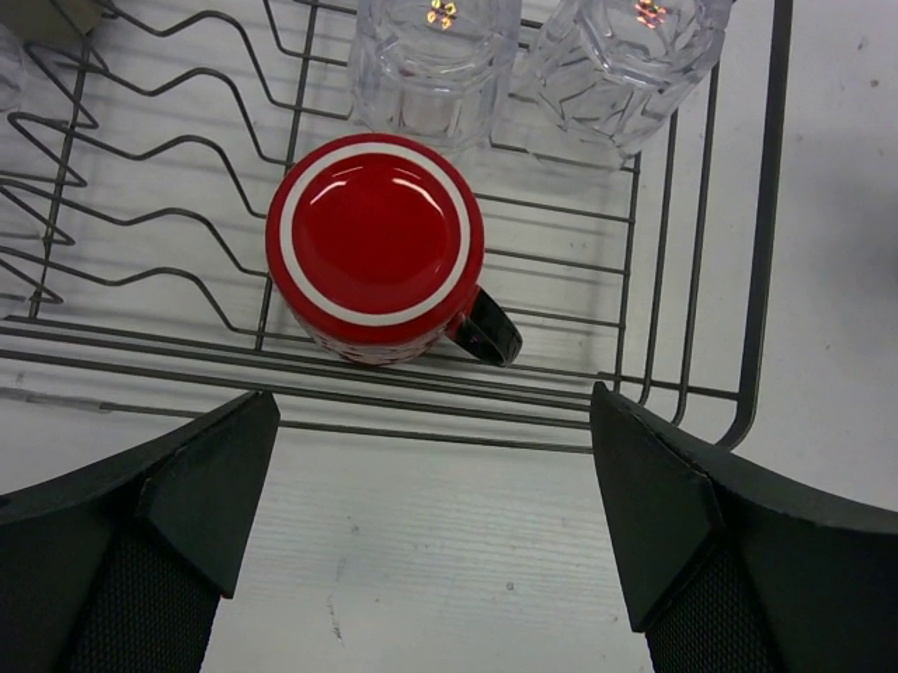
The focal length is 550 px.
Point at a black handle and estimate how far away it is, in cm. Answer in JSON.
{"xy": [486, 325], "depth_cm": 22.8}
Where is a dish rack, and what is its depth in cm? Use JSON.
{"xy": [765, 211], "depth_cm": 21.8}
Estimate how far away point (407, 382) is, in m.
0.306
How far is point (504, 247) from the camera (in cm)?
31.8
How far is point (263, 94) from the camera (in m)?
0.310
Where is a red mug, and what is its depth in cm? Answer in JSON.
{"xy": [375, 247], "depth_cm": 20.0}
